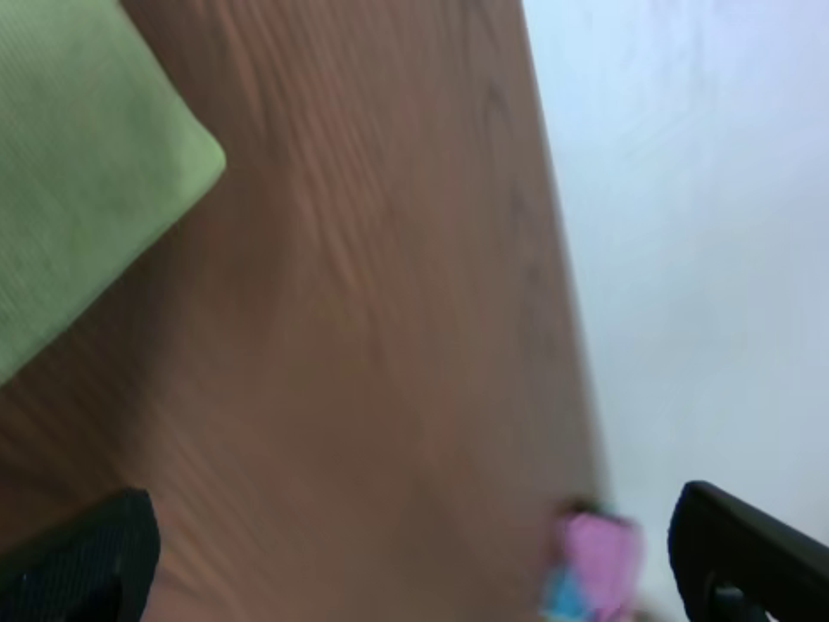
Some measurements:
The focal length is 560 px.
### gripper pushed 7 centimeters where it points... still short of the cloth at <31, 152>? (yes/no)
yes

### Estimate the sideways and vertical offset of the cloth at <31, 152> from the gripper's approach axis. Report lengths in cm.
left 11.8 centimeters, then up 4.0 centimeters

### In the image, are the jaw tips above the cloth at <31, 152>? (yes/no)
no

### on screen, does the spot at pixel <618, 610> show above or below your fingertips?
below

